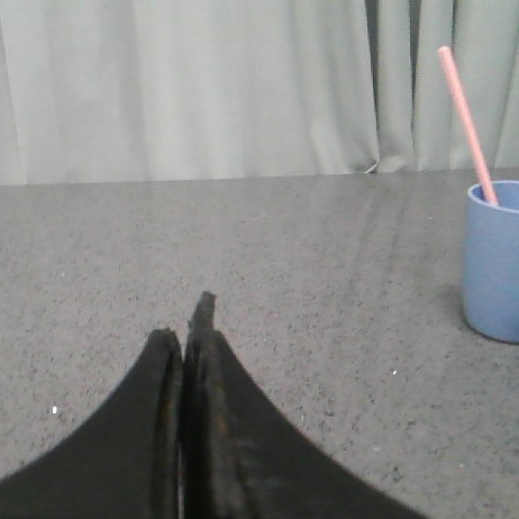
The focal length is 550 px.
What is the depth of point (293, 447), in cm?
7.5
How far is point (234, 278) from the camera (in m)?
0.517
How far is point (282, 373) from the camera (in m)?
0.380
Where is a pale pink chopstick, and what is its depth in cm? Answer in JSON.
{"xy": [444, 53], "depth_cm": 40.7}
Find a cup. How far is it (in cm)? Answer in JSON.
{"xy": [507, 257], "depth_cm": 37.7}
